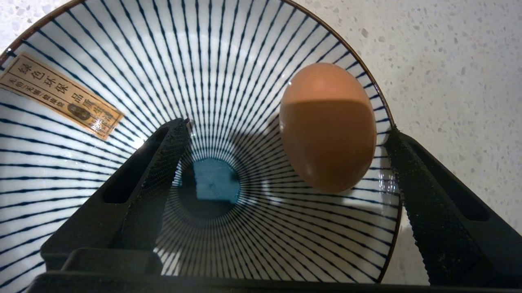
In reality, the egg is 0.041 m wide.
Measured in 3D, the distance from the egg seen at (327, 118) to the blue-and-white striped ceramic plate seen at (198, 60) is 0.066 m.
Tip to tip, the egg measures about 0.058 m.
